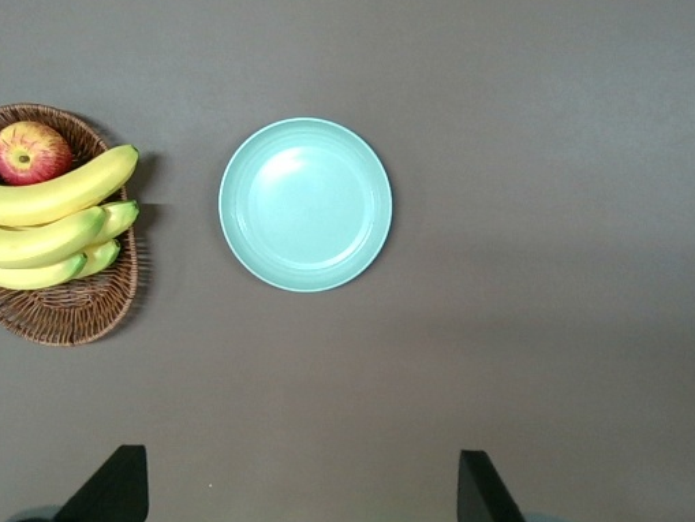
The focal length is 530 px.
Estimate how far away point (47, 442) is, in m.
0.69
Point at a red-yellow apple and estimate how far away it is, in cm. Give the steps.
Position in the image: (27, 152)
Opposite edges: (23, 122), (38, 181)
Size in the image = √((38 − 23)² + (181 − 122)²) = 61 px
Physical size ≈ 6.2 cm
Distance from the camera = focal length × physical size ÷ size in the image = 530 × 6.2 ÷ 61 = 53.9 cm
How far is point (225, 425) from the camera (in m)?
0.69
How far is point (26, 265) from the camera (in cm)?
54.4
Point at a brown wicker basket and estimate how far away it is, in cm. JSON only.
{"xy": [77, 312], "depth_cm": 64.6}
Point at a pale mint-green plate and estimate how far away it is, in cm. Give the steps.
Position in the image: (303, 200)
Opposite edges: (305, 118), (305, 291)
Size in the image = 291 − 118 = 173 px
Physical size ≈ 19.8 cm
Distance from the camera = focal length × physical size ÷ size in the image = 530 × 19.8 ÷ 173 = 60.7 cm
